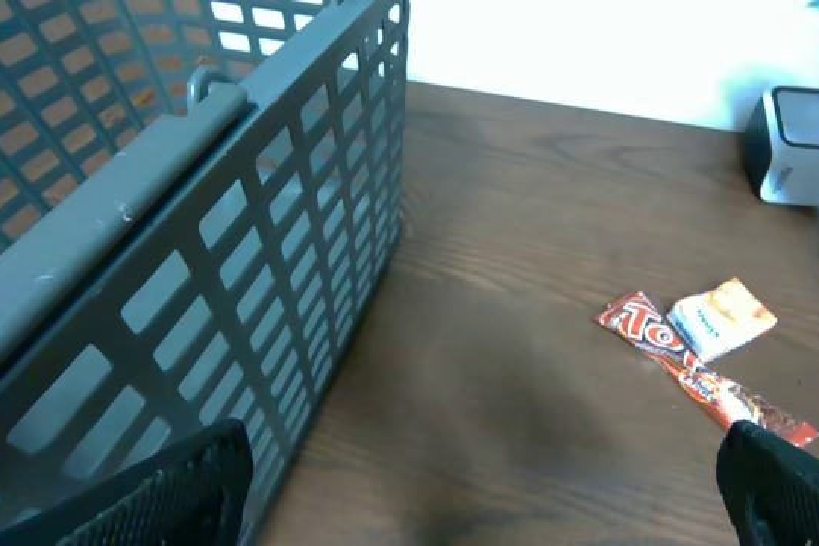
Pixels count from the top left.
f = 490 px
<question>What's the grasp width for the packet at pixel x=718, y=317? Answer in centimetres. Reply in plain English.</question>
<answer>5.0 cm wide.</answer>
